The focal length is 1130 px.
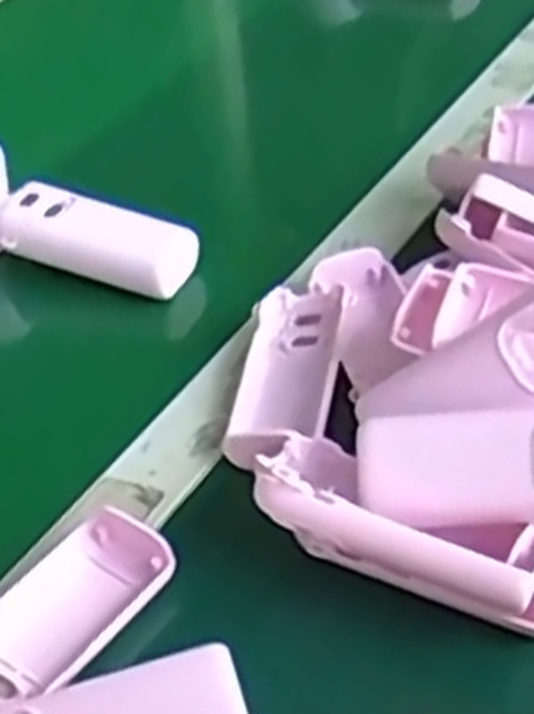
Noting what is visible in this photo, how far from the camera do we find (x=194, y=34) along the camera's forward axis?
3.974ft

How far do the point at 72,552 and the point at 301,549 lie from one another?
0.304 ft

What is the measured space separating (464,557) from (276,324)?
0.602 feet

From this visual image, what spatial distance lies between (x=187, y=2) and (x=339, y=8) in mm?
277

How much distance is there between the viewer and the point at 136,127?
1315mm

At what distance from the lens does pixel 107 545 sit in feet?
1.46

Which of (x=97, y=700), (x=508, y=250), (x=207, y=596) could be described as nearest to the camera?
(x=97, y=700)

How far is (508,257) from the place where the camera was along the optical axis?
52.2 centimetres

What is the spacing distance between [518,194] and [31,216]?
248mm

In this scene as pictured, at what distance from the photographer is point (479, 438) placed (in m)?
0.41

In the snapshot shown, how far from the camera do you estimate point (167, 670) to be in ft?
1.25

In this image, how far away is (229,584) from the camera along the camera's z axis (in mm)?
441

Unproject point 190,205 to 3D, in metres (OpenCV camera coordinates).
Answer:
(-0.091, -0.179, 1.372)

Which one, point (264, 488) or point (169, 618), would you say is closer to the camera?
point (264, 488)

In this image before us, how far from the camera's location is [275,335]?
1.740 feet

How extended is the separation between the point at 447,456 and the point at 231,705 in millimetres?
120

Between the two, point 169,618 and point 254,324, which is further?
point 254,324

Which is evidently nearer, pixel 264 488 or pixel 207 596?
pixel 264 488

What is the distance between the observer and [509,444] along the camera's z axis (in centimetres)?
40.7

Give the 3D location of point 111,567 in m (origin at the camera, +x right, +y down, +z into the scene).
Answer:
(-0.061, 0.083, 0.442)

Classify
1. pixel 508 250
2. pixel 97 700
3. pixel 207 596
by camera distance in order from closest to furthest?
pixel 97 700 < pixel 207 596 < pixel 508 250

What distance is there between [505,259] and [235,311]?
2.992 feet

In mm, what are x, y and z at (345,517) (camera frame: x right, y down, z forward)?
(28, 57, 394)
